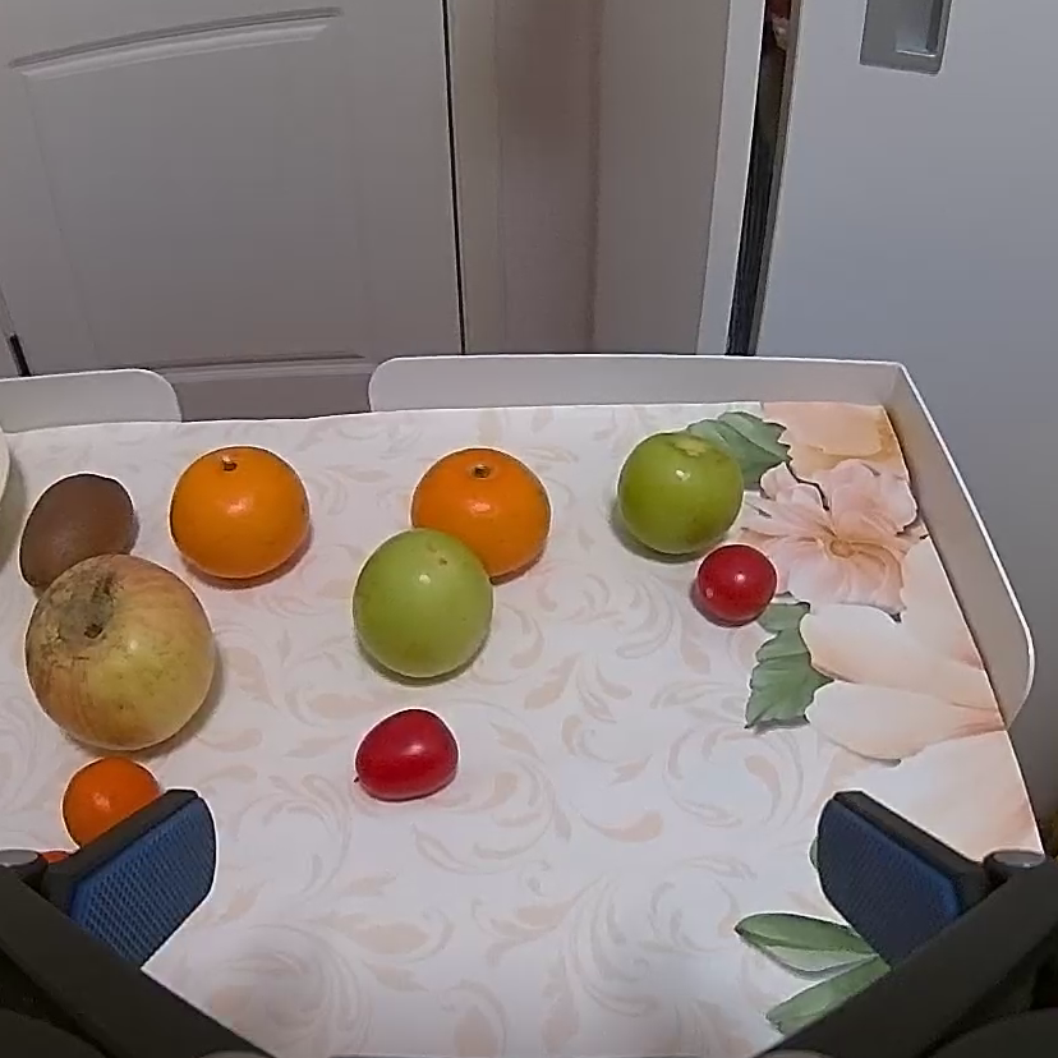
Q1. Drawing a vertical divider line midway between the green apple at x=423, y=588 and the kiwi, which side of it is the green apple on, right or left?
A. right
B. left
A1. A.

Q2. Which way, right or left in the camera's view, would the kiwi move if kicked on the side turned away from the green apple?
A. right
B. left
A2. A.

